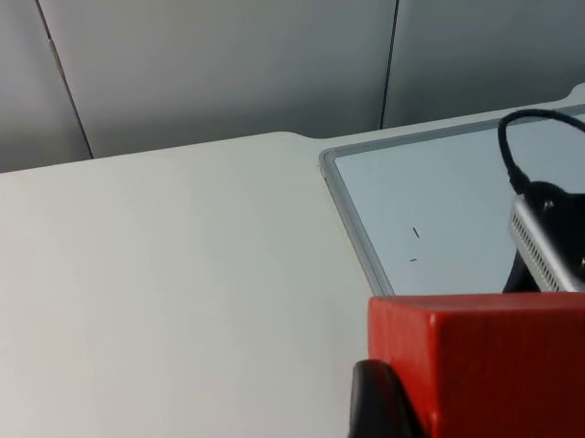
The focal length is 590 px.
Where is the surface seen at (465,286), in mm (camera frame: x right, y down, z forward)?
(169, 66, 574)

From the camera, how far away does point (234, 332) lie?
0.552m

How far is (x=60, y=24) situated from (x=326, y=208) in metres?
0.355

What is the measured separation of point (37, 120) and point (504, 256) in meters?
0.571

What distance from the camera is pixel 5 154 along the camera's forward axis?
2.511 ft

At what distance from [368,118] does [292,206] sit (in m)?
0.235

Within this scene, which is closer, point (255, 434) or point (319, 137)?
point (255, 434)

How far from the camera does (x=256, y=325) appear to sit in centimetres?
55.8

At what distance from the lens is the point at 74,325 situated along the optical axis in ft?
1.850

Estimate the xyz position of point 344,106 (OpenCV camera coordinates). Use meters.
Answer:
(0.071, -0.155, 0.810)

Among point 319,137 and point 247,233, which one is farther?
point 319,137

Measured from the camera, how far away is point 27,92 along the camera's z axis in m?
0.711

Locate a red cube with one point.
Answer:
(496,368)

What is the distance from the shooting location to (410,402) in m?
0.100

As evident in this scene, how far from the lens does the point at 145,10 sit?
0.666 m

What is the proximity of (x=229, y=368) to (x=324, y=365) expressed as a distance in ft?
0.280

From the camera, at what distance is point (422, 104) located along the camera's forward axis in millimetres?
830

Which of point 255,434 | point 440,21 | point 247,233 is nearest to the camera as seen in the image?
point 255,434
